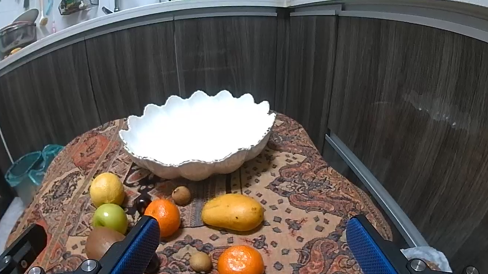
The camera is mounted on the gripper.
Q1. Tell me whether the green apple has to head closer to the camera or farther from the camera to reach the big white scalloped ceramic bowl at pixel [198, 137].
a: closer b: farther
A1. b

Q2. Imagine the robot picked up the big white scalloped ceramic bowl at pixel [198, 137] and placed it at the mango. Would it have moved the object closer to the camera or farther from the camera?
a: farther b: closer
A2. b

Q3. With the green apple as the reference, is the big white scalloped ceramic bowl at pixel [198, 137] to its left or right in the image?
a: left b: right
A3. b

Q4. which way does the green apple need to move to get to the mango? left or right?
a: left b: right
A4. b

